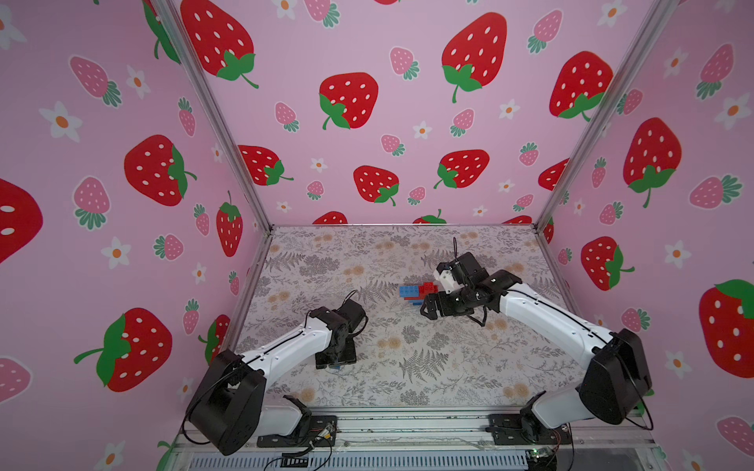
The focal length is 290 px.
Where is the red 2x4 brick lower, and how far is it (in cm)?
(429, 288), 92.4 cm
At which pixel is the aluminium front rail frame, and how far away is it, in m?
(498, 438), 0.739 m
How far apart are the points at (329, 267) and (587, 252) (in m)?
0.91
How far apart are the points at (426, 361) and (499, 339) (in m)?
0.25
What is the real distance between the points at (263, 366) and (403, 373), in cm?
49.4
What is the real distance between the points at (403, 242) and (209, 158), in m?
0.73
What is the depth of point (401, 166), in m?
1.05
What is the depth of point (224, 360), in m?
0.44
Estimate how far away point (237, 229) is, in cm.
105.0
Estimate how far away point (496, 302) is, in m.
0.58
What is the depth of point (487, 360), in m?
0.87
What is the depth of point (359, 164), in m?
1.06
